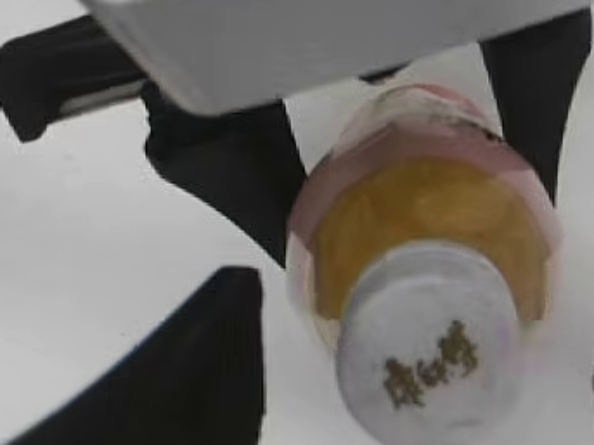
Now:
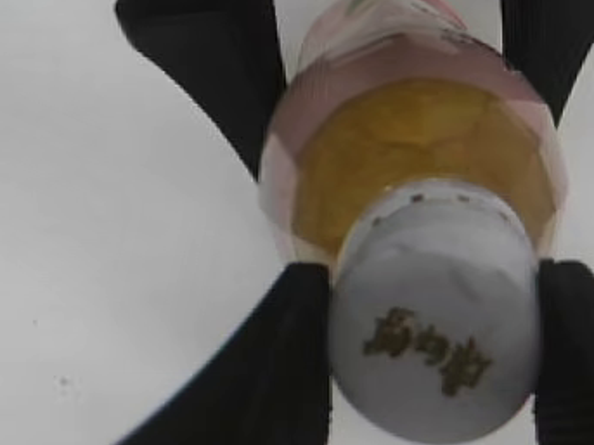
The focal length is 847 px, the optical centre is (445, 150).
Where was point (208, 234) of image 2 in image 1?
[276, 330]
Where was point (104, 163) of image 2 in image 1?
[172, 279]
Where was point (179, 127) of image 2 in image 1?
[234, 234]
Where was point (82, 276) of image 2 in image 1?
hidden
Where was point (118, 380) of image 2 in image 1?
out of view
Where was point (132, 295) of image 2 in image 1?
hidden
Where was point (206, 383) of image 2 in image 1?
on the gripper
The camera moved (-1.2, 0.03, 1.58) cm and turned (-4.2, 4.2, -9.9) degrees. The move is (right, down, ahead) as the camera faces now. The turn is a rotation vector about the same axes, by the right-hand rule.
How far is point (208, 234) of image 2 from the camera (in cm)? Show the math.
In image 1: (276, 330)
Lens distortion: small
Without the rotation = (276, 330) rotated by (4.2, -4.2, 9.9) degrees = (189, 232)
Shift in x = 189 - 208 = -19 px
Pixels from centre = 189 - 445 = -256 px
Depth = (focal length × move right - pixels from centre × move ahead) / shift = (847 × (-1.2) - (-256) × 1.58) / (-19) = (-1016.4 - (-404.48)) / (-19) = -611.92 / (-19) = 32.2 cm
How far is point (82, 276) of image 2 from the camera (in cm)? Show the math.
In image 1: hidden, so can't triangulate
Depth ≈ 30.2 cm
